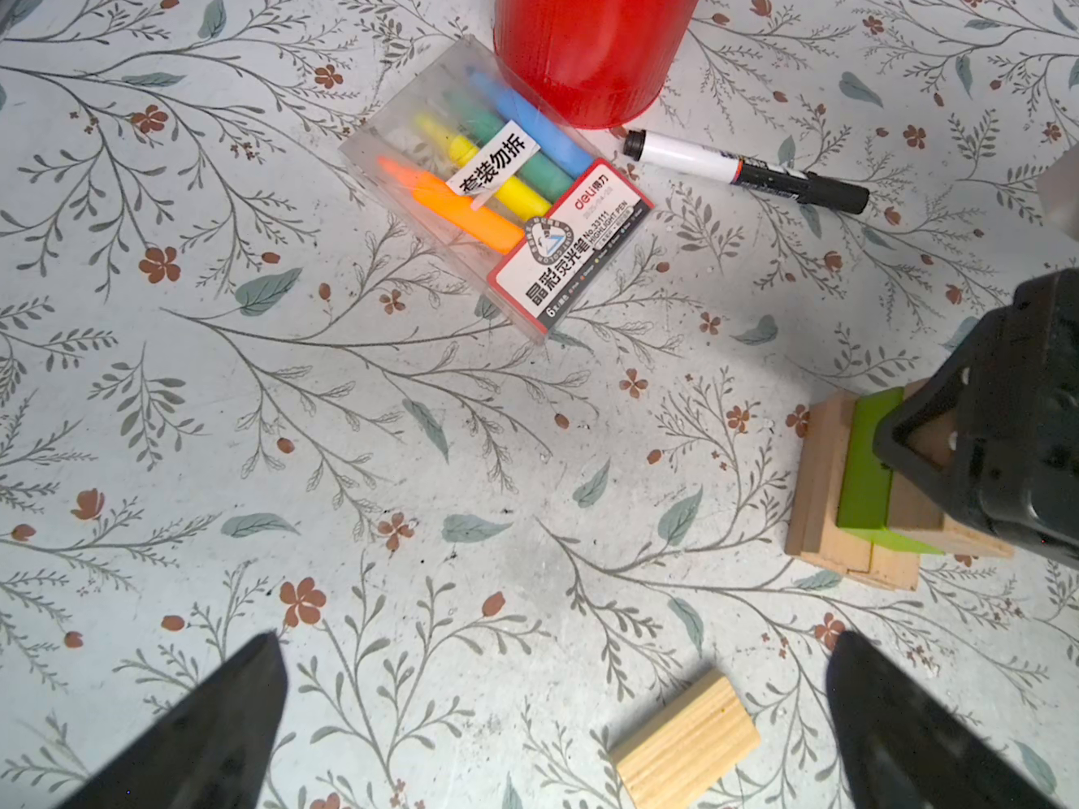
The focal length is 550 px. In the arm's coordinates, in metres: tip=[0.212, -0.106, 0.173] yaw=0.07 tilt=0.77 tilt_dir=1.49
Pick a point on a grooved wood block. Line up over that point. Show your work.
Grooved wood block: at (686, 747)
Spot straight below the gripper: (496, 582)
Error right in the picture ≈ 0.082 m
Error up in the picture ≈ -0.062 m
Picture right, in the arm's axes = (cos(yaw), sin(yaw)) = (cos(0.07), sin(0.07)) = (0.998, 0.070)
Picture up, in the arm's axes = (-sin(yaw), cos(yaw)) = (-0.070, 0.998)
Move = error right × picture right + error up × picture up = 0.082 × (0.998, 0.070) + (-0.062) × (-0.070, 0.998) = (0.086, -0.056) m
Target = tip + move = (0.212, -0.106) + (0.086, -0.056) = (0.298, -0.162) m
Distance to move = √(0.086² + (-0.056)²) = 0.103 m
Already lined up (within 0.02 m)? 0.103 ≥ 0.02, so no
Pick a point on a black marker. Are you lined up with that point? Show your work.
Black marker: at (746, 172)
Spot straight below the gripper: (496, 582)
Error right in the picture ≈ 0.134 m
Error up in the picture ≈ 0.202 m
Picture right, in the arm's axes = (cos(yaw), sin(yaw)) = (cos(0.07), sin(0.07)) = (0.998, 0.070)
Picture up, in the arm's axes = (-sin(yaw), cos(yaw)) = (-0.070, 0.998)
Move = error right × picture right + error up × picture up = 0.134 × (0.998, 0.070) + 0.202 × (-0.070, 0.998) = (0.120, 0.211) m
Target = tip + move = (0.212, -0.106) + (0.120, 0.211) = (0.332, 0.105) m
Distance to move = √(0.120² + 0.211²) = 0.243 m
Lined up (within 0.02 m)? 0.243 ≥ 0.02, so no
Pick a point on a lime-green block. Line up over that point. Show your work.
Lime-green block: at (868, 465)
Spot straight below the gripper: (496, 582)
Error right in the picture ≈ 0.162 m
Error up in the picture ≈ 0.047 m
Picture right, in the arm's axes = (cos(yaw), sin(yaw)) = (cos(0.07), sin(0.07)) = (0.998, 0.070)
Picture up, in the arm's axes = (-sin(yaw), cos(yaw)) = (-0.070, 0.998)
Move = error right × picture right + error up × picture up = 0.162 × (0.998, 0.070) + 0.047 × (-0.070, 0.998) = (0.158, 0.058) m
Target = tip + move = (0.212, -0.106) + (0.158, 0.058) = (0.370, -0.048) m
Distance to move = √(0.158² + 0.058²) = 0.168 m
Already lined up (within 0.02 m)? 0.168 ≥ 0.02, so no
